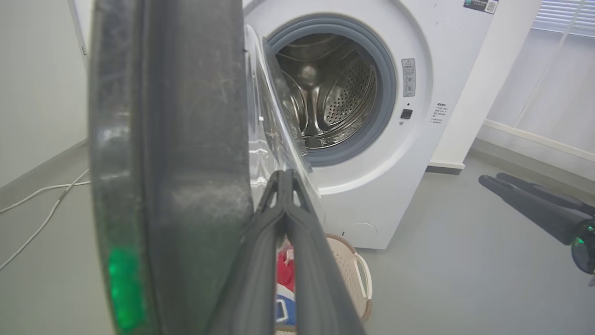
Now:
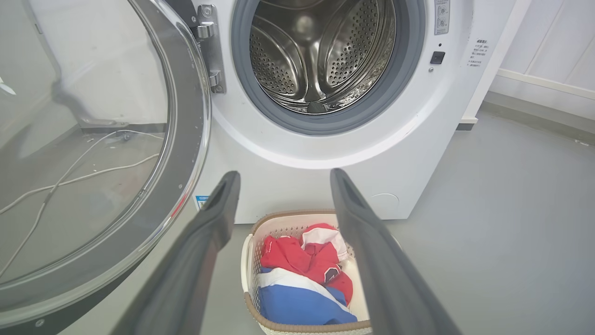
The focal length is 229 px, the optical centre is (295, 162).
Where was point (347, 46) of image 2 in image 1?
[343, 93]
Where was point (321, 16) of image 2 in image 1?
[323, 68]
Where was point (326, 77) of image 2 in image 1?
[324, 116]
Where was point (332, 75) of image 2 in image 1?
[329, 115]
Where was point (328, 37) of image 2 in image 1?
[328, 84]
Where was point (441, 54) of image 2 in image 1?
[410, 111]
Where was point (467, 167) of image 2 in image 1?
[450, 208]
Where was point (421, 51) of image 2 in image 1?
[393, 107]
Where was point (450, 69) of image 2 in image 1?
[417, 123]
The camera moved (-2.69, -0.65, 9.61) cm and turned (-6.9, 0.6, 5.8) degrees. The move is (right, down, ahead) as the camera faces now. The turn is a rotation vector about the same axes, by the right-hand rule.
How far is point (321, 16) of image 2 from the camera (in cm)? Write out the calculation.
Match in image 1: (323, 68)
Lens distortion: small
With the camera's turn undone = (323, 68) rotated by (6.9, -0.6, -5.8) degrees = (311, 32)
Shift in y = 32 - 16 = 16 px
Pixels from centre = 32 - 162 = -130 px
Depth = (focal length · move down - pixels from centre · move ahead) / shift = (229 · (-0.65) - (-130) · 9.61) / 16 = (-148.85 - (-1249.3)) / 16 = 1100.45 / 16 = 68.8 cm
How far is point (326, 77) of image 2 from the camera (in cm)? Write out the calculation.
Match in image 1: (324, 116)
Lens distortion: small
With the camera's turn undone = (324, 116) rotated by (6.9, -0.6, -5.8) degrees = (316, 84)
Shift in x = 316 - 326 = -10 px
Pixels from centre = 316 - 295 = 21 px
Depth = (focal length · move right - pixels from centre · move ahead) / shift = (229 · (-2.69) - 21 · 9.61) / (-10) = (-616.01 - 201.81) / (-10) = -817.82 / (-10) = 81.8 cm
